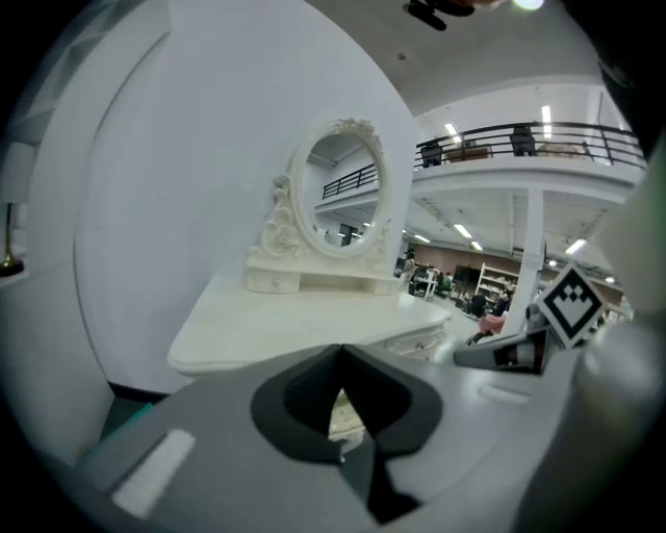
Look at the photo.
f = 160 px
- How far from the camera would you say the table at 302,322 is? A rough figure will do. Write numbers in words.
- Thirty-five centimetres.
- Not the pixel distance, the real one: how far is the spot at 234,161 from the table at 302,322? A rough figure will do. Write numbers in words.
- Fifty-eight centimetres.
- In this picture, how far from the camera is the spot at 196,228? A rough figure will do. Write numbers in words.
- Forty-three centimetres.
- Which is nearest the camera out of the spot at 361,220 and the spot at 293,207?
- The spot at 293,207.
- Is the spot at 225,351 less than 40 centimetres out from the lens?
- Yes.
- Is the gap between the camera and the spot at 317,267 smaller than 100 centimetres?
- Yes.
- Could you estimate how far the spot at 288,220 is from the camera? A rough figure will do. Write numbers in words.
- Fifty-six centimetres.
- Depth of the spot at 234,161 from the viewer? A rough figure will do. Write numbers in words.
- Forty-four centimetres.
